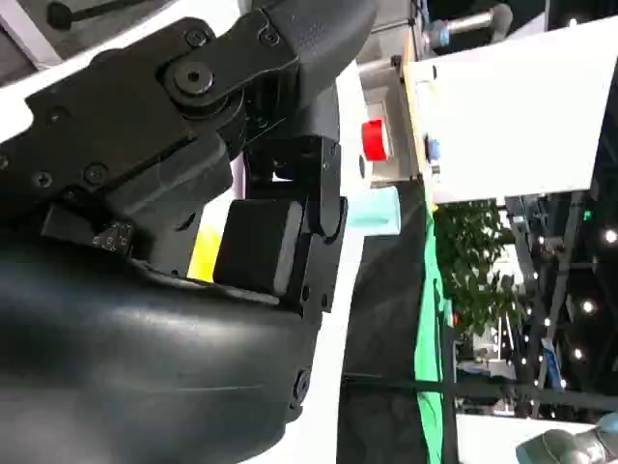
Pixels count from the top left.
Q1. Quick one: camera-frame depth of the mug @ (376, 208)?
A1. About 59 centimetres.

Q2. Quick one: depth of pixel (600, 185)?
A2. About 419 centimetres.

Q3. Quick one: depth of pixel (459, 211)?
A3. About 421 centimetres.

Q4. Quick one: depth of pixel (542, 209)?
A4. About 462 centimetres.

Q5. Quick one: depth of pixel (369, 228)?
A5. About 59 centimetres.

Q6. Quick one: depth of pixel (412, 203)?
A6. About 122 centimetres.

